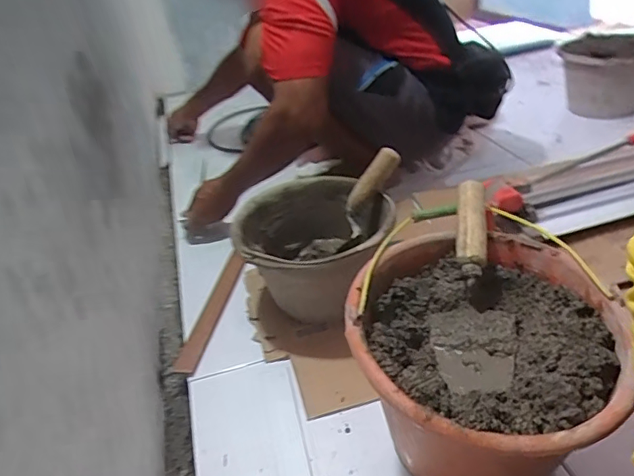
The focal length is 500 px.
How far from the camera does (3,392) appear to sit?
0.291 m

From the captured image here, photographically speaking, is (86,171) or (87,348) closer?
(87,348)

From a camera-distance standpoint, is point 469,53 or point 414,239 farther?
point 469,53

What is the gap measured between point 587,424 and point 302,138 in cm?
67.7

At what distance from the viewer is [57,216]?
459mm

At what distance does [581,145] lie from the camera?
129.1cm

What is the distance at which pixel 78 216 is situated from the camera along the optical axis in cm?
53.5

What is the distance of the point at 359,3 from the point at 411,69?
158 mm

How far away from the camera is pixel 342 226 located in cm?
92.8

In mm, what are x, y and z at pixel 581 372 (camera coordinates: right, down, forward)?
(240, 122, 456)

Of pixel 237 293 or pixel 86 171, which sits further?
pixel 237 293

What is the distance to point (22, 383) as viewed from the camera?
12.55 inches

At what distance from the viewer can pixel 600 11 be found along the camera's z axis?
2.273 metres

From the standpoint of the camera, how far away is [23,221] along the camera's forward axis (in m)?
0.392

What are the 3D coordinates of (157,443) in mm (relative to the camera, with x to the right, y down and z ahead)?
(-201, 258, 631)

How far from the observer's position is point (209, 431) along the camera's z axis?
0.650 m

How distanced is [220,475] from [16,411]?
0.353 m

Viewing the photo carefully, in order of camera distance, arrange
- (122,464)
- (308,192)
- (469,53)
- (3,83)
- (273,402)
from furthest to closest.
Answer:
(469,53), (308,192), (273,402), (122,464), (3,83)

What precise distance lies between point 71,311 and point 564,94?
4.847ft

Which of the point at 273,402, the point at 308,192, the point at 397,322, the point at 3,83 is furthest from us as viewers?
the point at 308,192

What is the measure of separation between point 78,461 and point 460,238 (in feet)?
1.455

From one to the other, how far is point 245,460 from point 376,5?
0.847m

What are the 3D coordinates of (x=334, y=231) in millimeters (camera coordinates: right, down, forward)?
(33, -12, 923)
